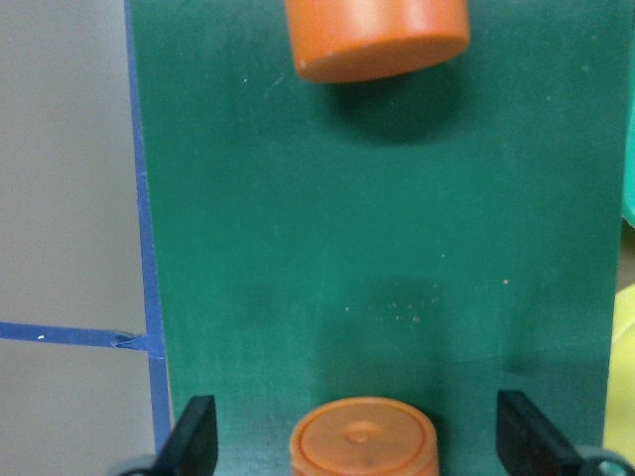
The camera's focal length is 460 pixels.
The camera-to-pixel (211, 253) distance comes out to 0.153m.
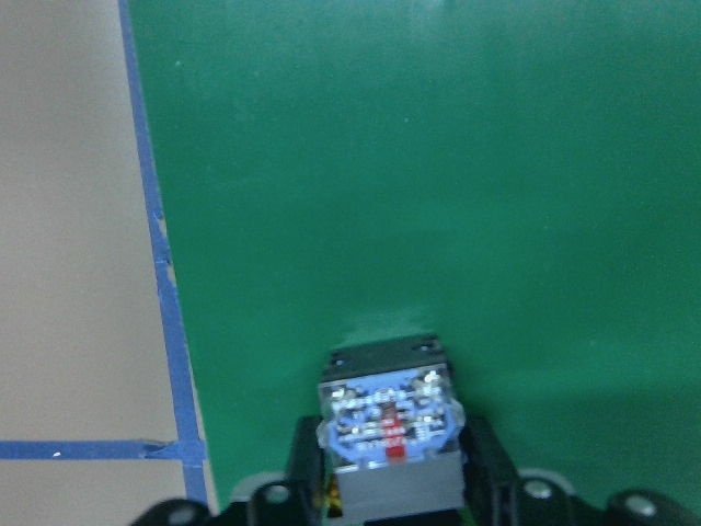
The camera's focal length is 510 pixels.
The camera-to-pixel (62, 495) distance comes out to 0.249m.
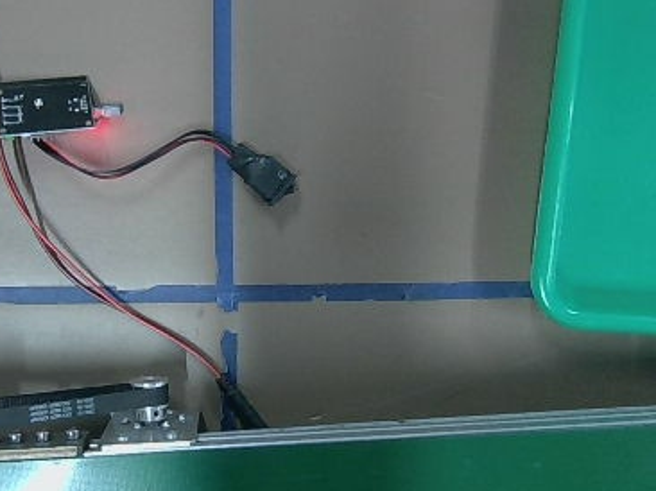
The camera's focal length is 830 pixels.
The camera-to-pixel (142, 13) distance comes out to 0.455m.
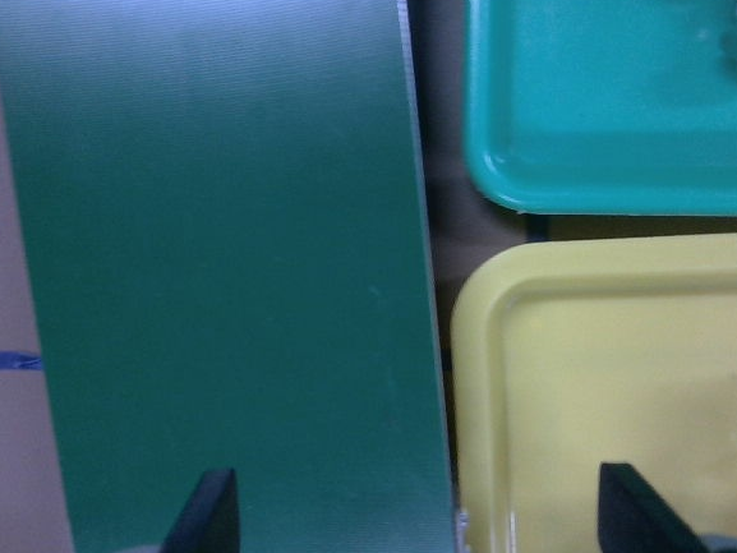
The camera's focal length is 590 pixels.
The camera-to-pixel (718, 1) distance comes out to 0.242m.
